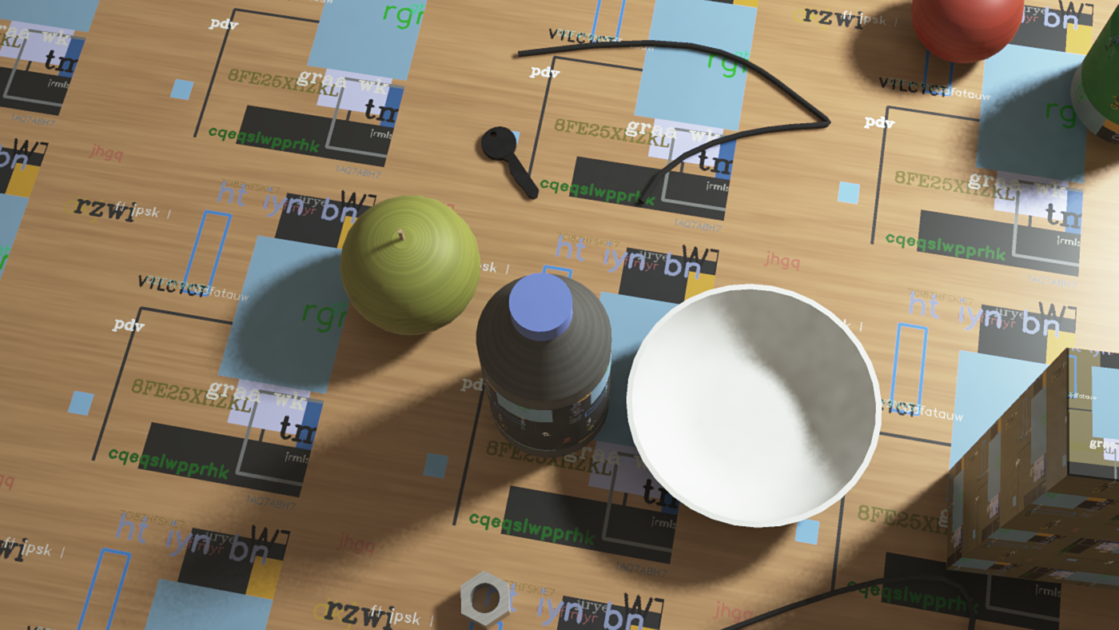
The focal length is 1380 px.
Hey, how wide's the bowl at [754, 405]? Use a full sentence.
To fit around the bowl at [754, 405], the fingers should spread 13.8 cm.
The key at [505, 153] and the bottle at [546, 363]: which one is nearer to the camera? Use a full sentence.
Comparing the key at [505, 153] with the bottle at [546, 363], the nearer to the camera is the bottle.
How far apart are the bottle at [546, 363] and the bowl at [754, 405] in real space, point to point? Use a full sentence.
Measured point to point, the bottle at [546, 363] and the bowl at [754, 405] are 16.8 cm apart.
